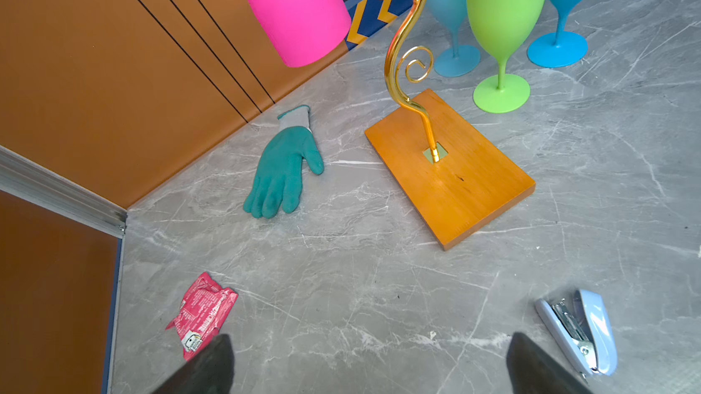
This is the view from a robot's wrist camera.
Query: Judging sizes from this photo as if everything were the same distance away, would you underestimate or overestimate the size of the pale blue stapler relative to the red packet located at (x=203, y=316)?
A) underestimate
B) overestimate
Result: B) overestimate
Query: If you reflected this image in a mirror held along its bottom edge, would the reflection show the teal glove to the right or left of the pale blue stapler?
A) right
B) left
Result: B) left
Query: If the photo were rotated a quarter turn counterclockwise, would the pale blue stapler end up nearer the bottom or top?
A) bottom
B) top
Result: B) top
Query: With two side-by-side cameras at this spot, which would have the smaller pixel offset between views: the red packet located at (x=203, y=316) or the pale blue stapler?
A) the pale blue stapler
B) the red packet
Result: B) the red packet
Query: Because of the red packet located at (x=203, y=316), which side of the frame is the safe lane, left or right?
A) left
B) right
Result: B) right
Query: As the wrist camera sees it, which direction, right or left, brings the gripper toward contact with the teal glove?
A) right
B) left
Result: B) left
